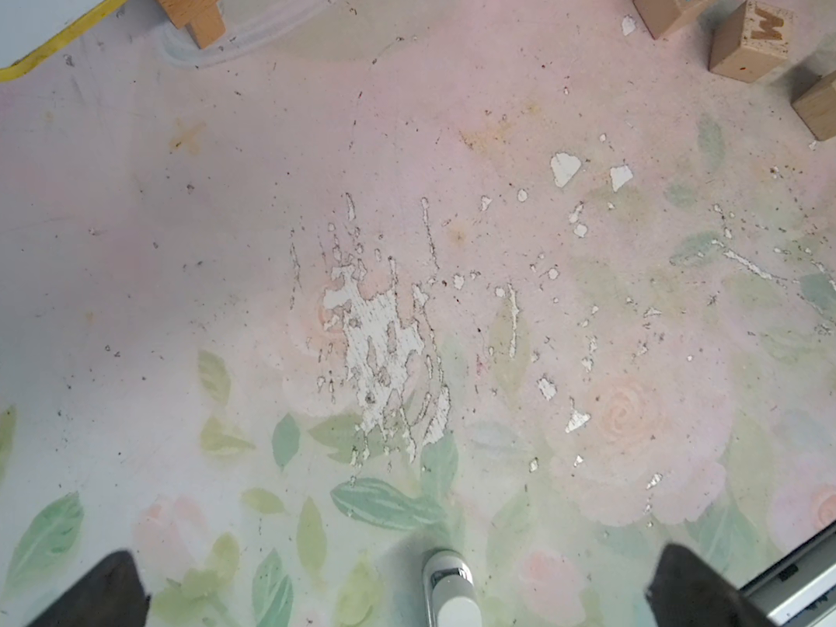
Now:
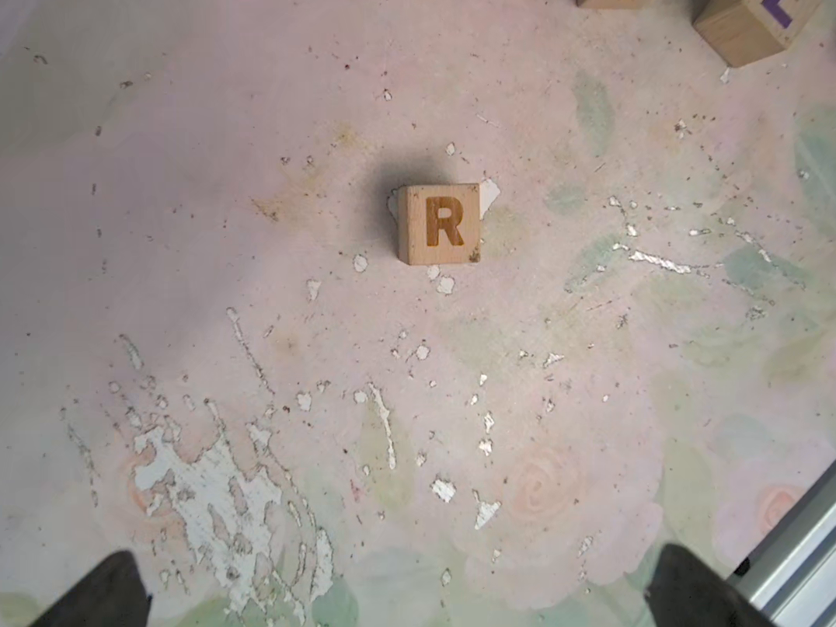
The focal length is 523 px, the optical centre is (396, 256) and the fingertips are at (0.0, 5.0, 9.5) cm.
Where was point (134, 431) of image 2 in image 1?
[334, 263]
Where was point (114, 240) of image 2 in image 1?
[362, 130]
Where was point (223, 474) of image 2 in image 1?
[386, 316]
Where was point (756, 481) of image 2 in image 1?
[812, 476]
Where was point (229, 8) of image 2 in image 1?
[476, 13]
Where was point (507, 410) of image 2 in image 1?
[609, 341]
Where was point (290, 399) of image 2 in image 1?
[449, 277]
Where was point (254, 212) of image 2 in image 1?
[458, 139]
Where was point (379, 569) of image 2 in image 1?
[482, 437]
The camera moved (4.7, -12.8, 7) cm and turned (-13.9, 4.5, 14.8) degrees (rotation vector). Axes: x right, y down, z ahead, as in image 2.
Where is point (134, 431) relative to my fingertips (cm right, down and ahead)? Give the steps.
In image 1: (334, 263)
Lens distortion: small
Corrected for the turn = (334, 263) rotated by (13.9, -4.5, -14.8) degrees = (277, 157)
Disparity in y = 157 - 431 = -274 px
Pixels from centre = 157 - 256 = -99 px
Depth = (focal length * move down - pixels from centre * move ahead) / disparity = (523 * (-12.8) - (-99) * 7) / (-274) = (-6694.4 - (-693)) / (-274) = -6001.4 / (-274) = 21.9 cm
Right of the camera ~ -10.9 cm
Down from the camera ~ 6.8 cm
From the fingertips = (right, down, depth) - fingertips = (-10.9, 6.8, 21.9) - (0.0, 5.0, 9.5) = (-10.9, 1.8, 12.4) cm
Between the fingers? no
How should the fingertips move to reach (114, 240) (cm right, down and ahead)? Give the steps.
In image 1: (362, 130)
Lens distortion: small
Corrected for the turn = (362, 130) rotated by (13.9, -4.5, -14.8) degrees = (264, 4)
Disparity in y = 4 - 240 = -236 px
Pixels from centre = 4 - 256 = -252 px
Depth = (focal length * move down - pixels from centre * move ahead) / disparity = (523 * (-12.8) - (-252) * 7) / (-236) = (-6694.4 - (-1764)) / (-236) = -4930.4 / (-236) = 20.9 cm
Right of the camera = (x - centre x) * depth / focal length = (114 - 396) * 20.9 / 523 = -11.3 cm
Down from the camera = (y - centre y) * depth / focal length = (240 - 256) * 20.9 / 523 = -0.6 cm
From the fingertips = (right, down, depth) - fingertips = (-11.3, -0.6, 20.9) - (0.0, 5.0, 9.5) = (-11.3, -5.6, 11.4) cm
Between the fingers? no
